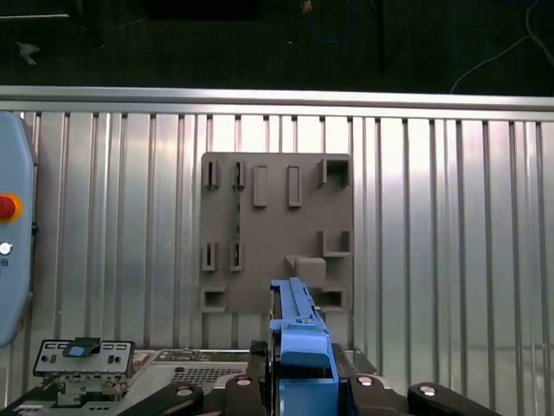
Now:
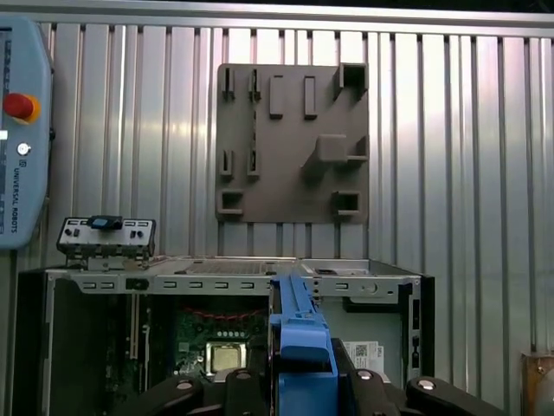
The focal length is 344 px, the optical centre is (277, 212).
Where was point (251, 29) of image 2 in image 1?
[235, 114]
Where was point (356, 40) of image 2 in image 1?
[341, 124]
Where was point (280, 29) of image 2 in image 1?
[264, 115]
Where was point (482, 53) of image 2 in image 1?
[467, 137]
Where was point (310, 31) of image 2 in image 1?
[295, 116]
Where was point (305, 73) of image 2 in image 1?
[289, 162]
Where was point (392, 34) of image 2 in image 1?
[377, 118]
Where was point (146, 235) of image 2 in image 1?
[124, 360]
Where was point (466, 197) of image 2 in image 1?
[451, 283]
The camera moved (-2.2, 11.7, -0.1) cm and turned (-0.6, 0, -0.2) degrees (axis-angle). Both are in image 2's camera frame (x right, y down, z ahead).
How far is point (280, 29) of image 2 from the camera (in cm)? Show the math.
Match in image 1: (264, 115)
Lens distortion: small
With the camera's turn undone = (264, 115) rotated by (0.6, 0, 0.2) degrees = (264, 111)
Parallax in y = 111 - 29 = 82 px
Pixels from centre = 111 - 212 = -101 px
Depth = (focal length * move down - pixels from centre * move ahead) / parallax = (344 * 11.7 - (-101) * (-0.1)) / 82 = (4024.8 - 10.1) / 82 = 4014.7 / 82 = 49.0 cm
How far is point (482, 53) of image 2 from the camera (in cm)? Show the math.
Match in image 1: (467, 137)
Lens distortion: small
With the camera's turn undone = (467, 137) rotated by (0.6, 0, 0.2) degrees = (468, 134)
Parallax in y = 134 - 53 = 81 px
Pixels from centre = 134 - 212 = -78 px
Depth = (focal length * move down - pixels from centre * move ahead) / parallax = (344 * 11.7 - (-78) * (-0.1)) / 81 = (4024.8 - 7.8) / 81 = 4017 / 81 = 49.6 cm
